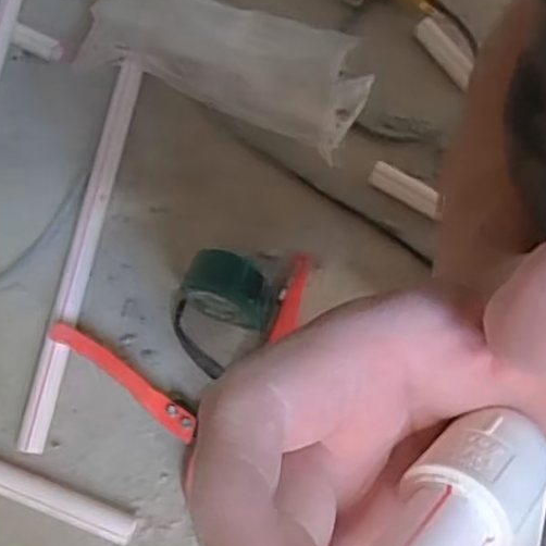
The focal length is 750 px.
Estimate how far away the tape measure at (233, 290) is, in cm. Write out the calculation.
Edge pixels: (185, 272), (274, 304)
True span ≈ 7.1 cm
Apparent span = √((274 − 185)² + (304 − 272)²) = 95 px
Distance = focal length × true span ÷ apparent span = 750 × 7.1 ÷ 95 = 56.1 cm
